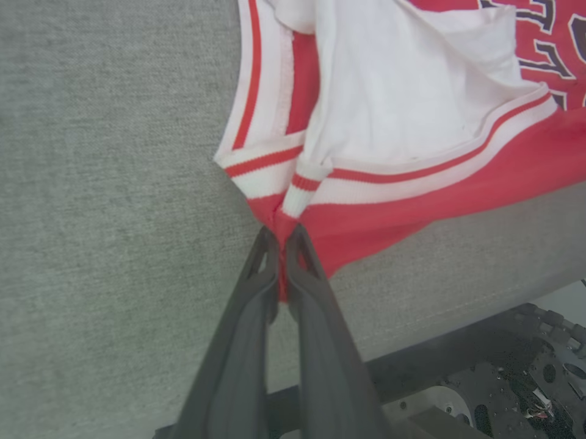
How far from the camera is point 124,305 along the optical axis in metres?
0.115

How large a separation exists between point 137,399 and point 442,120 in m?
0.179

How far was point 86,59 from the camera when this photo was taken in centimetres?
11.2

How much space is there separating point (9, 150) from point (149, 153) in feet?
0.158

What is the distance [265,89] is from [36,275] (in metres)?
0.113

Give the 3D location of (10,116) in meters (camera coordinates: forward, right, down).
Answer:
(0.105, -0.103, -0.038)

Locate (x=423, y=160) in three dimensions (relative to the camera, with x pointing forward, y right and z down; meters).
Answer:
(0.133, 0.059, -0.027)

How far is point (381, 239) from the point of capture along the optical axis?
139 mm

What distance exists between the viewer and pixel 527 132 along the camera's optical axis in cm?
14.7

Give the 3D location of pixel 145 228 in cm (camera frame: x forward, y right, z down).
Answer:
(11.6, -5.6, 0.3)

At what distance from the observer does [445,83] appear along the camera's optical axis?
0.138 meters

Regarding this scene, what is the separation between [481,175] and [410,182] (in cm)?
4.4

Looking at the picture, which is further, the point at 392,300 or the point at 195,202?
the point at 392,300

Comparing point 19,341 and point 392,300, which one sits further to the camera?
point 392,300

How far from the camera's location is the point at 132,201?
114 mm

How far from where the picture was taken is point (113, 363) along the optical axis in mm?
115

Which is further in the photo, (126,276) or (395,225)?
(395,225)

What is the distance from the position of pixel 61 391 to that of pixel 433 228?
17.5 cm

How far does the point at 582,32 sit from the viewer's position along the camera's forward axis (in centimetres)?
18.1

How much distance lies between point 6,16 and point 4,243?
0.088 m

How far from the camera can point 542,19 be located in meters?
0.172
